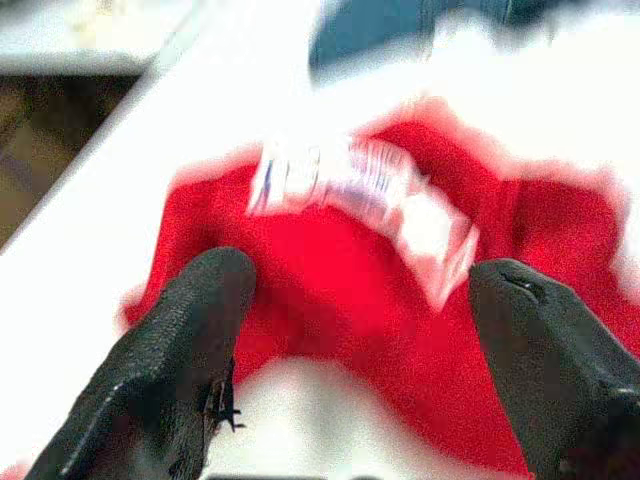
Of the two, the spot at (443, 39) and the spot at (438, 193), the farther is the spot at (443, 39).
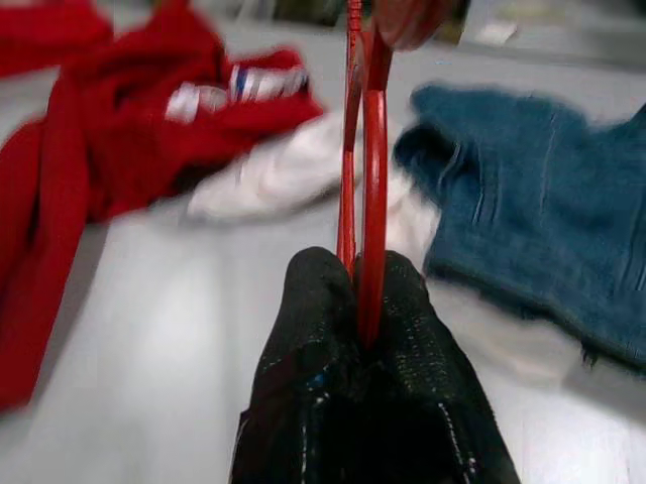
Of the two, the spot at (558, 141) and the spot at (600, 376), the farther is the spot at (558, 141).
